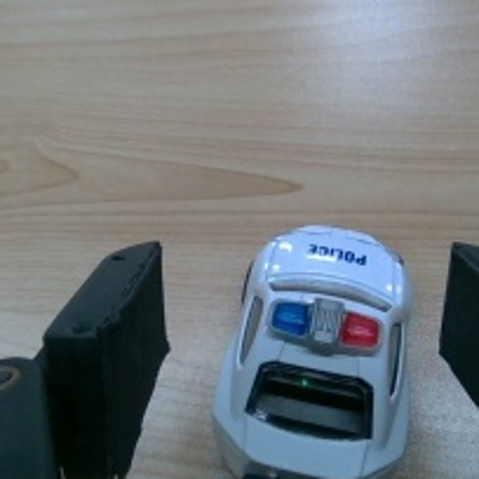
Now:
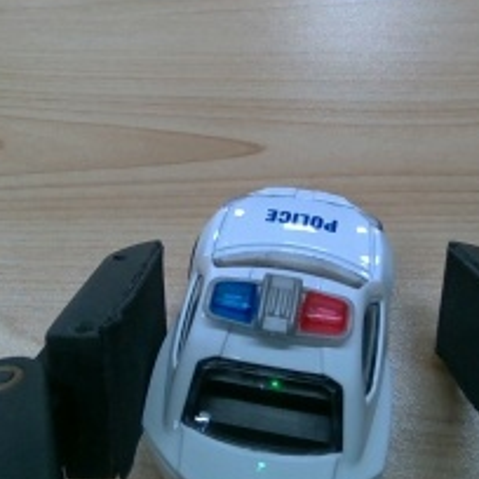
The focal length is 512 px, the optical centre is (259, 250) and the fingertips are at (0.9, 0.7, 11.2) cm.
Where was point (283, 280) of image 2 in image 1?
[329, 303]
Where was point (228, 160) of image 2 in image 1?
[271, 196]
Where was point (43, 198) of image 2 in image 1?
[114, 223]
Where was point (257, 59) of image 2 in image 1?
[295, 109]
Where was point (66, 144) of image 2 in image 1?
[133, 177]
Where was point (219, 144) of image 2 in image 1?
[263, 182]
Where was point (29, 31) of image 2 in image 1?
[98, 78]
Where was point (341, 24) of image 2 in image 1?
[367, 80]
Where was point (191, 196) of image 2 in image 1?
[239, 226]
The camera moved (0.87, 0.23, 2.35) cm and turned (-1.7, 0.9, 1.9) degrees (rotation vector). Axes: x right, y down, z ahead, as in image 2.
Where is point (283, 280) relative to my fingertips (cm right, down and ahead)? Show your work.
Same point in image 1: (329, 303)
Lens distortion: small
With the camera's turn undone = (329, 303) rotated by (1.7, -0.9, -1.9) degrees = (322, 285)
Parallax in x = 322 - 283 = 39 px
Pixels from centre = 322 - 259 = 63 px
Depth = (focal length * move right - pixels from centre * move ahead) / parallax = (512 * 0.87 - 63 * 2.35) / 39 = (445.44 - 148.05) / 39 = 297.39 / 39 = 7.6 cm
Right of the camera = (x - centre x) * depth / focal length = (283 - 259) * 7.6 / 512 = 0.4 cm
Down from the camera = (y - centre y) * depth / focal length = (280 - 250) * 7.6 / 512 = 0.4 cm
Offset = (right, down, depth) - fingertips = (0.4, 0.4, 7.6) - (0.9, 0.7, 11.2) = (-0.5, -0.3, -3.6) cm
If I closed now, would that point be between the fingertips? maybe
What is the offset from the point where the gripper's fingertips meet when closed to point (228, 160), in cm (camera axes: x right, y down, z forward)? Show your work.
Same point in image 1: (271, 196)
Lens distortion: small
With the camera's turn undone = (271, 196) rotated by (1.7, -0.9, -1.9) degrees = (261, 180)
Parallax in x = 261 - 228 = 33 px
Pixels from centre = 261 - 259 = 2 px
Depth = (focal length * move right - pixels from centre * move ahead) / parallax = (512 * 0.87 - 2 * 2.35) / 33 = (445.44 - 4.7) / 33 = 440.74 / 33 = 13.4 cm
Right of the camera = (x - centre x) * depth / focal length = (228 - 259) * 13.4 / 512 = -0.8 cm
Down from the camera = (y - centre y) * depth / focal length = (160 - 250) * 13.4 / 512 = -2.4 cm
Offset = (right, down, depth) - fingertips = (-0.8, -2.4, 13.4) - (0.9, 0.7, 11.2) = (-1.7, -3.1, 2.2) cm
If I closed now, would that point be between the fingertips? no
